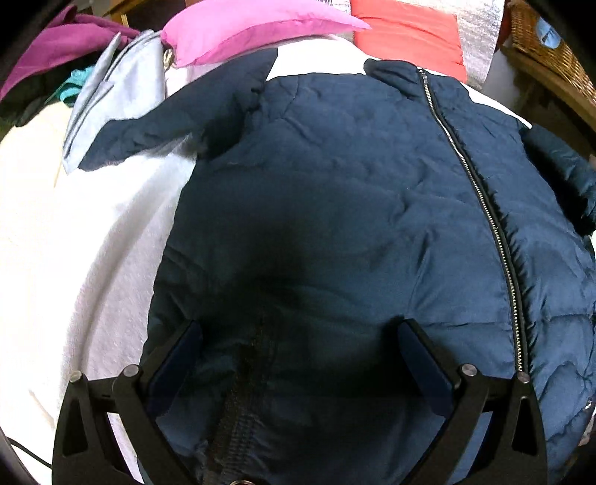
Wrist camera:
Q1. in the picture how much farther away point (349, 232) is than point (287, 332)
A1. 2.3 cm

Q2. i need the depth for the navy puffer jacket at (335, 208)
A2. 14.5 cm

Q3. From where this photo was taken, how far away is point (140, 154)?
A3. 22.5 cm

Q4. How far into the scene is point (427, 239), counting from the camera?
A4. 13.1 cm

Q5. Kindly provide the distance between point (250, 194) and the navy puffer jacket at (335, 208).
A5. 5.9 cm

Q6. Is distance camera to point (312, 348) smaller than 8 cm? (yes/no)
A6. No

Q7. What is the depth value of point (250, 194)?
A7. 15.3 cm

